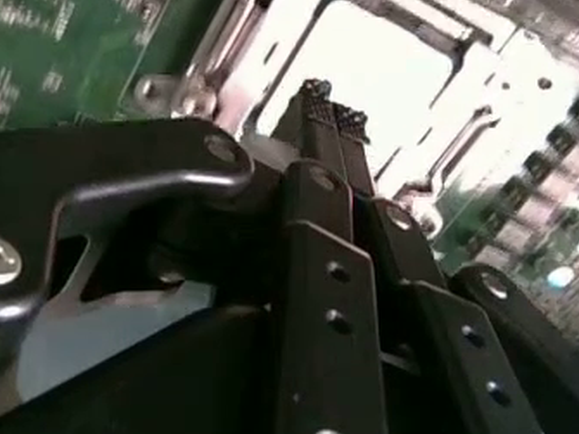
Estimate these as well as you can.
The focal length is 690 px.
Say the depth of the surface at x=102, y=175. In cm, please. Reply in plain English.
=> Looks like 9.2 cm.
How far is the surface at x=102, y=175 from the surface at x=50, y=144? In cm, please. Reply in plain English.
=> approx 0.8 cm
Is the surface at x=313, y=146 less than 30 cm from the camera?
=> Yep.
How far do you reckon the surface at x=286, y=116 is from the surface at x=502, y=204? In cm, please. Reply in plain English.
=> Roughly 9.1 cm.
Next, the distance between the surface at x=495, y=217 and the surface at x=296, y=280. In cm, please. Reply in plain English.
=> approx 14.2 cm
